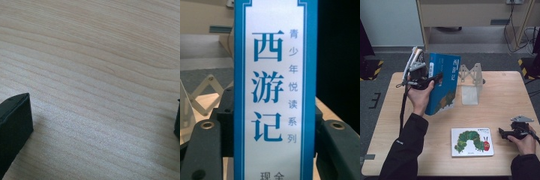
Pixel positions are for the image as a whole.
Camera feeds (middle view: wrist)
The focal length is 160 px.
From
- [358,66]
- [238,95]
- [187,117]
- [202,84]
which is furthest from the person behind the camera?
[358,66]

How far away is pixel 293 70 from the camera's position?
0.07 meters

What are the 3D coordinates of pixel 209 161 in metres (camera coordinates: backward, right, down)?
(-0.051, -0.020, 0.024)

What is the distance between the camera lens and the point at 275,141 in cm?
7.0

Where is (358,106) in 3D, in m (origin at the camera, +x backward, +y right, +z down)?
(-1.079, 0.528, 0.103)

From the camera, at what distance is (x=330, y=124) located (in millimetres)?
80

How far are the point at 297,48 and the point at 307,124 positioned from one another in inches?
1.27

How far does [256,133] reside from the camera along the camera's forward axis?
6.9 centimetres

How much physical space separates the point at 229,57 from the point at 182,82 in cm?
69.8

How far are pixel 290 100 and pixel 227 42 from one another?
1.88 m

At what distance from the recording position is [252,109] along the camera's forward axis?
0.223ft

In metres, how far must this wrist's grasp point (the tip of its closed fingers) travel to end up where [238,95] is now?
0.05

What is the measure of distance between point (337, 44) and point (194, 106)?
3.631 feet

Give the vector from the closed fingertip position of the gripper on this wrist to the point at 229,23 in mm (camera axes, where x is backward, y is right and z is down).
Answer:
(-1341, -368, -619)

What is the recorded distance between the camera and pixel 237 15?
0.07m

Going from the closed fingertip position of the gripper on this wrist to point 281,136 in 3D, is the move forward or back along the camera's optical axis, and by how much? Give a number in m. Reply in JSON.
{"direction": "back", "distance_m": 0.043}

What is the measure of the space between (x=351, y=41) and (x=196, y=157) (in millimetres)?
1215

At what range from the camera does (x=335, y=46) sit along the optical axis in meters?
1.19

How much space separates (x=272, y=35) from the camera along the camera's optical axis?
6.7 cm

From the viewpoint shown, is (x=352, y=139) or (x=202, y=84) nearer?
(x=352, y=139)

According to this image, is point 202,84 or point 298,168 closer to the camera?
point 298,168

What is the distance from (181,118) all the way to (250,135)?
265mm

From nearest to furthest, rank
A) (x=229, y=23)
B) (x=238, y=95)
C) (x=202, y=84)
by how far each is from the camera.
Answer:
(x=238, y=95)
(x=202, y=84)
(x=229, y=23)

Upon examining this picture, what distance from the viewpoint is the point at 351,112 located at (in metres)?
1.11

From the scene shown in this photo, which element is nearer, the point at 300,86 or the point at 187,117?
the point at 300,86

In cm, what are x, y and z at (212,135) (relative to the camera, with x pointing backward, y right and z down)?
(-6.5, -2.4, 1.9)

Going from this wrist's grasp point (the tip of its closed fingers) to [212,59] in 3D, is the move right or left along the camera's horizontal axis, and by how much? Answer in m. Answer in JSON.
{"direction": "left", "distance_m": 0.620}
